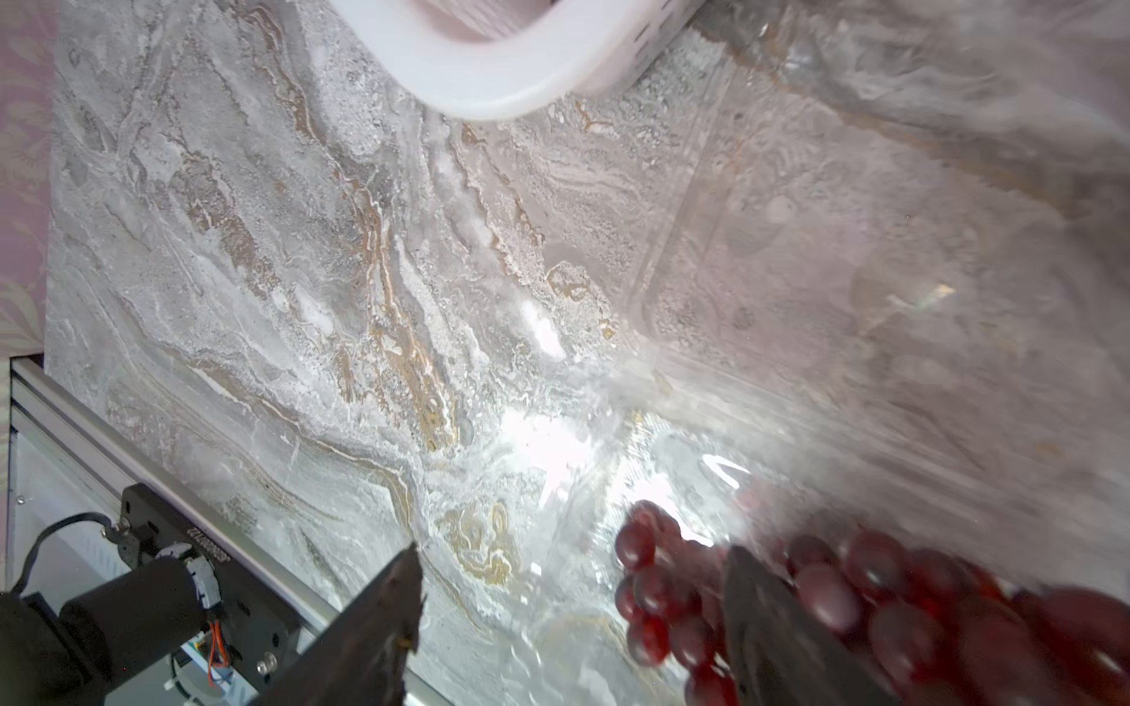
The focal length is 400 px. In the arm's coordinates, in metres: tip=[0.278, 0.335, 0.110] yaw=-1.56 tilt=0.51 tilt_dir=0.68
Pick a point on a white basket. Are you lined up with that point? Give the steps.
White basket: pixel (590, 45)
Where the gripper would land: (636, 446)
Gap right in the image ≈ 0.008 m, after correcting for the viewing angle (in raw pixels, the point is left of the landing spot)
Gap up in the image ≈ 0.104 m
Image right, in the arm's axes = (cos(yaw), sin(yaw)) = (cos(-1.56), sin(-1.56)) = (0.011, -1.000)
Image up, in the arm's axes = (-sin(yaw), cos(yaw)) = (1.000, 0.011)
Move = gap right × image right + gap up × image up = 0.008 × (0.011, -1.000) + 0.104 × (1.000, 0.011) = (0.104, -0.007) m
New position = tip + move = (0.278, 0.335) + (0.104, -0.007) = (0.382, 0.328) m
Length of the move = √(0.104² + (-0.007)²) = 0.104 m
Lined up (within 0.02 m)? 0.104 ≥ 0.02, so no
